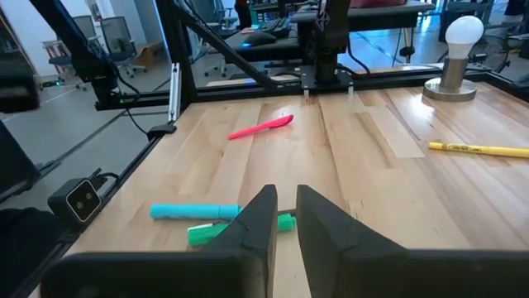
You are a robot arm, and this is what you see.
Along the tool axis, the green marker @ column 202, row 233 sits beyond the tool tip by 0.15 m.
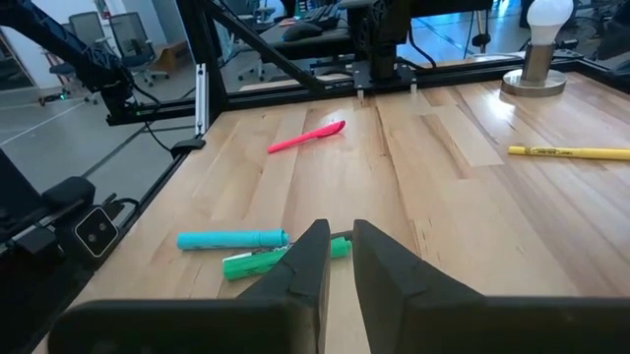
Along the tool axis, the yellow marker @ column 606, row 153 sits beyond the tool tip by 0.26 m.
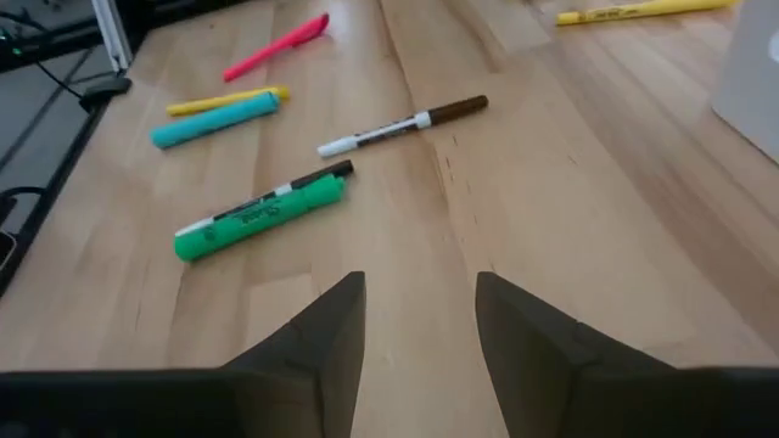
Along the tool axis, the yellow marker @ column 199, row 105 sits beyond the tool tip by 0.31 m.
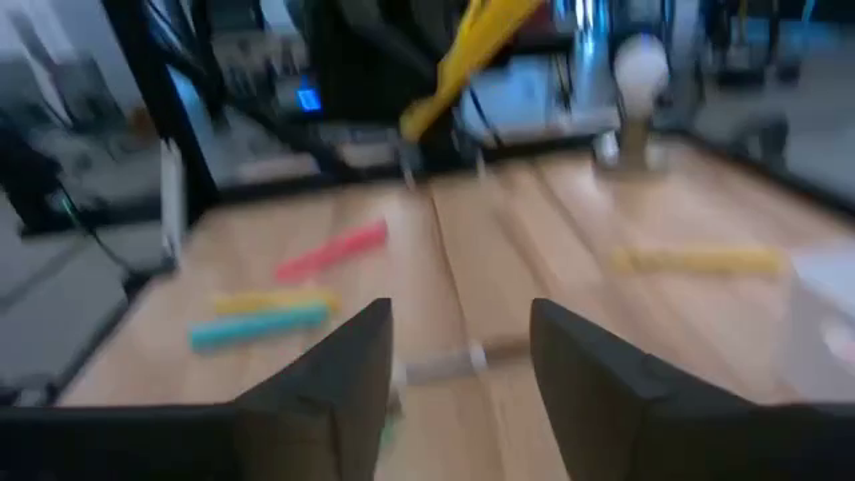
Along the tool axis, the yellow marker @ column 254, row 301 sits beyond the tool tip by 0.28 m.
